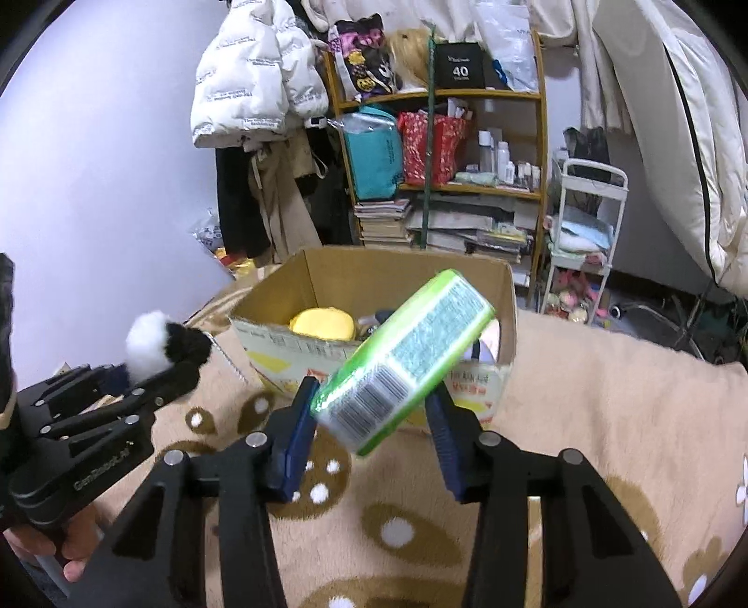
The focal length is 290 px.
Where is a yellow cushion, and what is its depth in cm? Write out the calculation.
Position in the image: (323, 322)
Endpoints: (289, 321), (355, 325)
Apparent size = √((355 - 289)² + (325 - 321)²) = 66 px
True size ≈ 7.9 cm
Distance = focal length · true size / apparent size = 290 · 7.9 / 66 = 34.7 cm
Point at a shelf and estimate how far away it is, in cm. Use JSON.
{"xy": [487, 94], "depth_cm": 62.1}
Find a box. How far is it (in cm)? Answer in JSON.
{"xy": [280, 294], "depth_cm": 31.7}
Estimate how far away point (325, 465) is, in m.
0.238
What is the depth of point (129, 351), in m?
0.127
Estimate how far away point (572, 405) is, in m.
0.238
